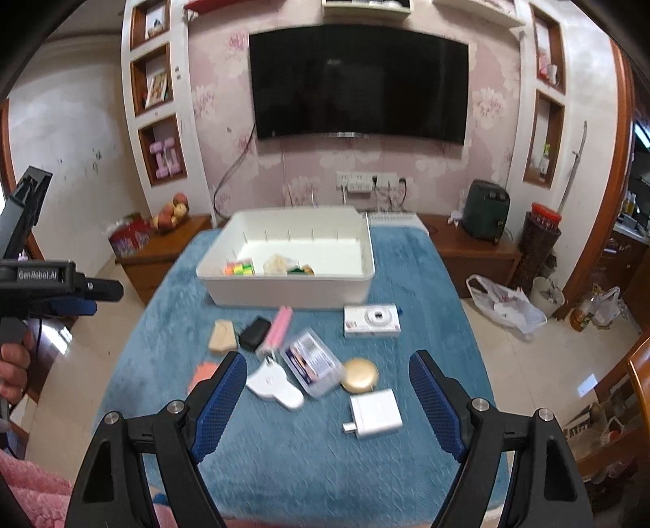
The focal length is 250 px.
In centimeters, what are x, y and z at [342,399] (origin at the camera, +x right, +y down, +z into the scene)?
(1.8, 15.1, 31.6)

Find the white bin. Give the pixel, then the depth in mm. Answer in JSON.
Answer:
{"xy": [284, 291], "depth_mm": 408}

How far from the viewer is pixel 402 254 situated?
555mm

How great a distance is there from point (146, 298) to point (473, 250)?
5.941ft

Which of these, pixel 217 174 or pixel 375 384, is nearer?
pixel 375 384

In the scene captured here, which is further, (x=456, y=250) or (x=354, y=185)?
(x=354, y=185)

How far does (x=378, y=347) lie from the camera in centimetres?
37.6

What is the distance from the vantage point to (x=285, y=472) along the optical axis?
24.0 cm

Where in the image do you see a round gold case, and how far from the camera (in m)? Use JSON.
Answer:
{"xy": [360, 375], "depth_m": 0.326}

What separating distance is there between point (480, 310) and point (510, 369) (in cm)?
40.7

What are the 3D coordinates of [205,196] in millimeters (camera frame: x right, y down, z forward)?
(-697, -511, 1221)

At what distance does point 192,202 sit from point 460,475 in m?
1.532

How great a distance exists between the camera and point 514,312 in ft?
3.721

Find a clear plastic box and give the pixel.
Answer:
(311, 362)

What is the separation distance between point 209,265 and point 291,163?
0.979 metres

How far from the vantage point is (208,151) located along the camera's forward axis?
1129 millimetres

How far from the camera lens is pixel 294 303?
0.429m

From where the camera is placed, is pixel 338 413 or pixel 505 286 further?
pixel 505 286

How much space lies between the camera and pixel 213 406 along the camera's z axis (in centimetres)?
7.4

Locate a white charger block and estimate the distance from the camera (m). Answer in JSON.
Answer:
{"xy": [376, 412], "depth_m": 0.272}

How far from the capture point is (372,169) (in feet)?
4.029
